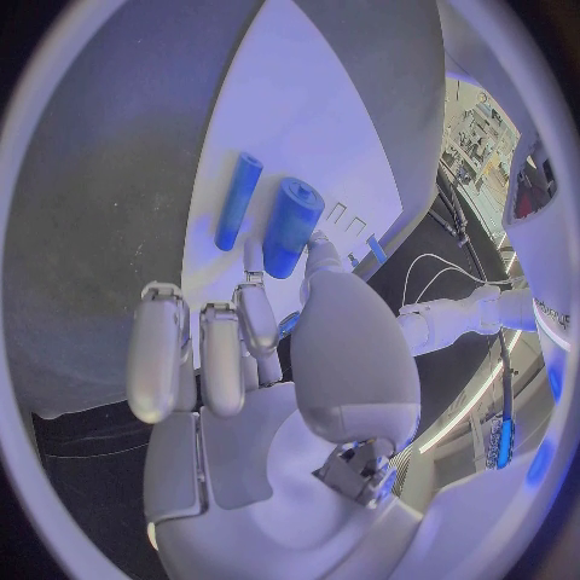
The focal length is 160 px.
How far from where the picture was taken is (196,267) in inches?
4.68

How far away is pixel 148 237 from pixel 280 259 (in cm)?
9.3

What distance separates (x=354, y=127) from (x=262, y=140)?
0.078m

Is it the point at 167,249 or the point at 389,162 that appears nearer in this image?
the point at 167,249

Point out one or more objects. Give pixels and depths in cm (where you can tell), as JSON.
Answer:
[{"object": "board", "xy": [314, 110], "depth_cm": 7.7}, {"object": "thick blue cylinder", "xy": [290, 224]}, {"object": "thinner blue cylinder", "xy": [238, 199], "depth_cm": 8.3}]

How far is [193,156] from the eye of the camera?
0.221 ft

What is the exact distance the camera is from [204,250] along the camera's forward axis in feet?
0.370

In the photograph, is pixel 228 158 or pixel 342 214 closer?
pixel 228 158

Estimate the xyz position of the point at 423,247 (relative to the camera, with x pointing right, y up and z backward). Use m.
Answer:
(0.653, 0.156, -0.595)

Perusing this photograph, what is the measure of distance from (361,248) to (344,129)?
0.228m

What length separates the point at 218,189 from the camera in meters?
0.085

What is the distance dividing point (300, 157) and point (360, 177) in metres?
0.085

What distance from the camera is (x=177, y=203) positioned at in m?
0.080

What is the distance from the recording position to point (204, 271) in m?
0.127

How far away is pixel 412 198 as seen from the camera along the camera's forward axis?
285 mm

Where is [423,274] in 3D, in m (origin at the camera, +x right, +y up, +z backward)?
(0.686, 0.054, -0.634)

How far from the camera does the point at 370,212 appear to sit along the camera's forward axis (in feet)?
0.690

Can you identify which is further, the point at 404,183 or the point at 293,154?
the point at 404,183
